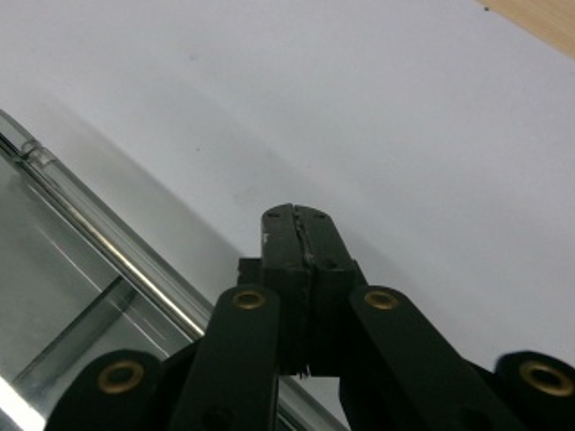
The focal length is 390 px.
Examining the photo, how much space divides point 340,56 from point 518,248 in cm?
10.1

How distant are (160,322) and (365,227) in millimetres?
76

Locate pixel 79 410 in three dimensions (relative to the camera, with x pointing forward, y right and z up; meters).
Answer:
(0.049, -0.027, -0.026)

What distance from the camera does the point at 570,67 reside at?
17.7cm

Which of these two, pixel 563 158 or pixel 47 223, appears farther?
pixel 563 158

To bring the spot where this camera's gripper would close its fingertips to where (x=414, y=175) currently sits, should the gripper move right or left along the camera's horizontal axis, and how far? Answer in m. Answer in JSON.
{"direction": "right", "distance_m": 0.047}

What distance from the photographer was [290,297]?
0.081 metres

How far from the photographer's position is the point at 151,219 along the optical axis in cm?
13.2

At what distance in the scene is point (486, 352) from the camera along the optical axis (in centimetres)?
13.3

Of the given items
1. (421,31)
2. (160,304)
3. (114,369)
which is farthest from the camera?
(421,31)

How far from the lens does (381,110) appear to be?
15.9 centimetres

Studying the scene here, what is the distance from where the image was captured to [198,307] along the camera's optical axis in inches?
4.80

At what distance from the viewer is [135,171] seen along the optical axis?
138mm

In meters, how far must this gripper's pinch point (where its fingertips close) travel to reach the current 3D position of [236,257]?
0.027

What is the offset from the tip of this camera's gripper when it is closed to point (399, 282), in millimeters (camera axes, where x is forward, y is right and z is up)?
(24, 38, -15)

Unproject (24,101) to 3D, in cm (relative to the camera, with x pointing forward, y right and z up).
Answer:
(14.1, -10.1, 4.4)

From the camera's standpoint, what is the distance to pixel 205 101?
0.151 m

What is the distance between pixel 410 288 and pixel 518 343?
0.039 m

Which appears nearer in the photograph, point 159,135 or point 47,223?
point 47,223

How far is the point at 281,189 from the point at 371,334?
3.32 inches

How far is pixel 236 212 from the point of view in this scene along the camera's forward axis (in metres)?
0.138

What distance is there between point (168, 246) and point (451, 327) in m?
0.099

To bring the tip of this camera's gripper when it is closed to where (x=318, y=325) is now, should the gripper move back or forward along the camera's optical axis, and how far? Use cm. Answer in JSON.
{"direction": "back", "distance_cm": 3.1}

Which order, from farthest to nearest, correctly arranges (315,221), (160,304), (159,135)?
(159,135)
(160,304)
(315,221)

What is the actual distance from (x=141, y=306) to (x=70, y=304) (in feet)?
0.074

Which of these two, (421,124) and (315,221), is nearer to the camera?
(315,221)

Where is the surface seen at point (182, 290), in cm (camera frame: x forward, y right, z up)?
(12.5, -3.4, -2.4)
